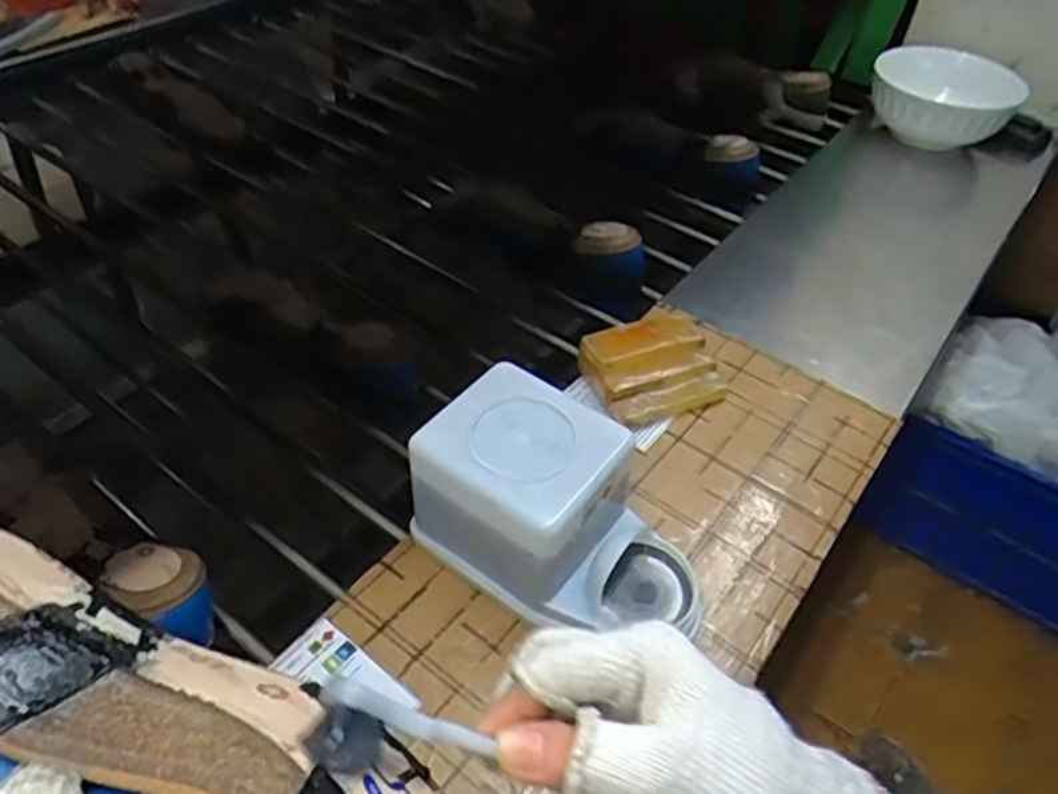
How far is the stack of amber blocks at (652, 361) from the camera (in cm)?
61.7
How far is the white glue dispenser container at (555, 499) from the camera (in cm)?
47.1
